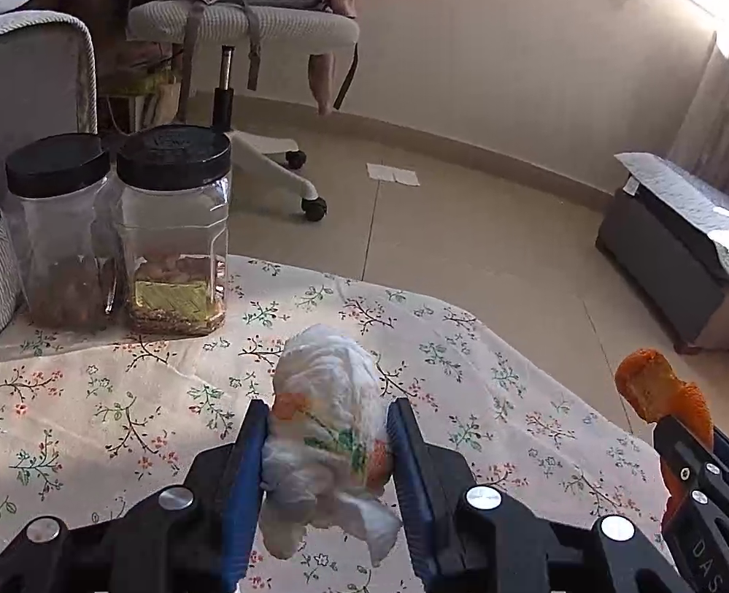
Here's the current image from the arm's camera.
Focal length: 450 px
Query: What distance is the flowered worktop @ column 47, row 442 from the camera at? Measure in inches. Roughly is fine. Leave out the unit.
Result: 10
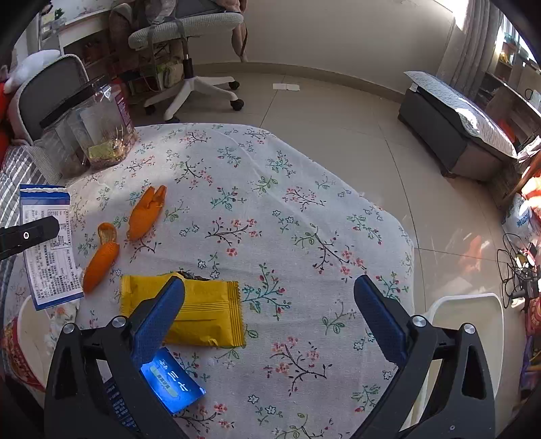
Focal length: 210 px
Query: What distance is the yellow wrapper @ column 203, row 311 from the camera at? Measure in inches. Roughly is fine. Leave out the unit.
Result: 6
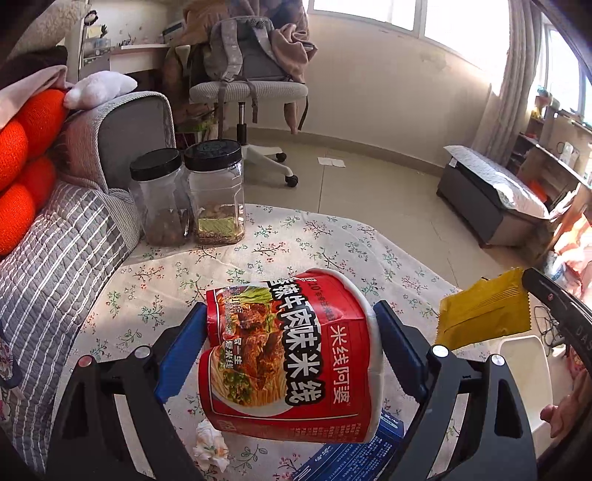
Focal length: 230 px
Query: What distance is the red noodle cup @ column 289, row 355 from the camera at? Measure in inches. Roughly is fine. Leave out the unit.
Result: 4
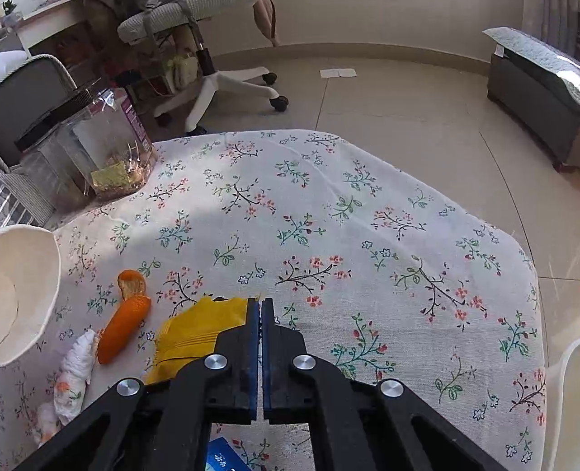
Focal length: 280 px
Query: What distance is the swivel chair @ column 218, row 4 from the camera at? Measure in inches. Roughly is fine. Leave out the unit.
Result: 23
